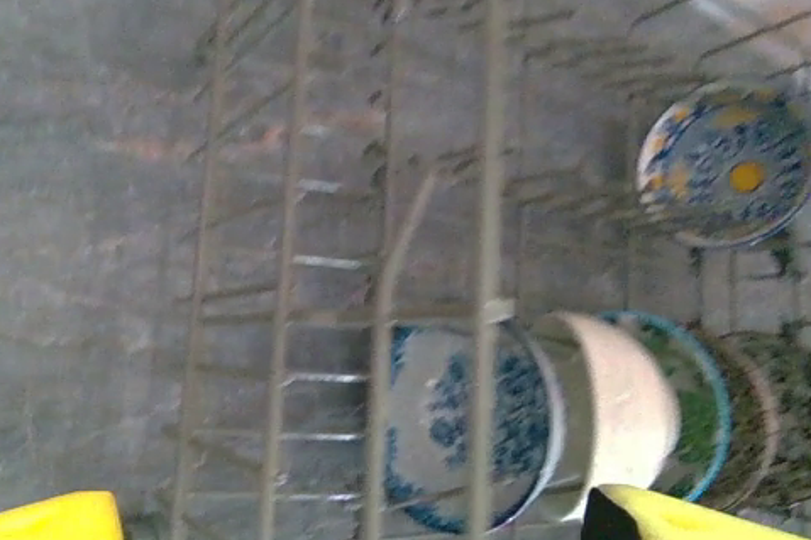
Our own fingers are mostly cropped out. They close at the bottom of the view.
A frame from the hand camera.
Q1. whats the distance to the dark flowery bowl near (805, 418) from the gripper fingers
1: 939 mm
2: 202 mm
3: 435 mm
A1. 3

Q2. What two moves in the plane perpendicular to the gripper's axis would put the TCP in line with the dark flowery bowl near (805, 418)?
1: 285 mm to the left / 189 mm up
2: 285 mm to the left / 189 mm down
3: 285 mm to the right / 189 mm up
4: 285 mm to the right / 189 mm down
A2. 4

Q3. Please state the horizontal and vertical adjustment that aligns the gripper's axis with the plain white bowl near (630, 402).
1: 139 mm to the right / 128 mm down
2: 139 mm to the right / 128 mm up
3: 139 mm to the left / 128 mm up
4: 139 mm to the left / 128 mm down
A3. 1

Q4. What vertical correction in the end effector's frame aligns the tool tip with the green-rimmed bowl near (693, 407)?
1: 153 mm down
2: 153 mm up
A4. 1

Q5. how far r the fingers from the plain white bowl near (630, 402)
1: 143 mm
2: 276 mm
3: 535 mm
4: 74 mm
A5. 2

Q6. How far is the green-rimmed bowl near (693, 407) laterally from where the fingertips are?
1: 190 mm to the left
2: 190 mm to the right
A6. 2

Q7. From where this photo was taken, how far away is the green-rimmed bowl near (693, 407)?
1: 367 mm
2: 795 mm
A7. 1

